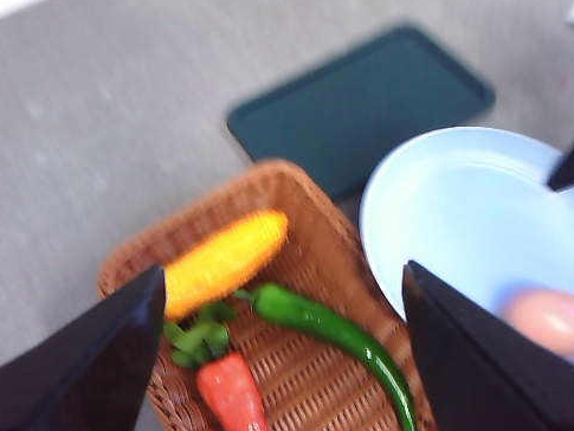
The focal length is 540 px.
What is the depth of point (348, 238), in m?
0.445
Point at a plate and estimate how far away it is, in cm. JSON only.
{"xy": [459, 201], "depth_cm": 49.8}
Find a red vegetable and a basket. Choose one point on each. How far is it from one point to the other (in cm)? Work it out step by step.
Red vegetable: pixel (225, 381), depth: about 39.6 cm
Basket: pixel (317, 390), depth: about 42.5 cm
Offset across the image: about 7.2 cm
Depth offset = 42.5 - 39.6 = 2.9 cm
Total distance = sqrt(offset across the image^2 + depth offset^2) = sqrt(7.2^2 + 2.9^2) = 7.8 cm
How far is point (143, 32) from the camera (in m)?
0.715
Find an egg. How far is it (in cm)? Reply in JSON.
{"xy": [554, 319], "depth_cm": 41.2}
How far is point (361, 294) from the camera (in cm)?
44.4
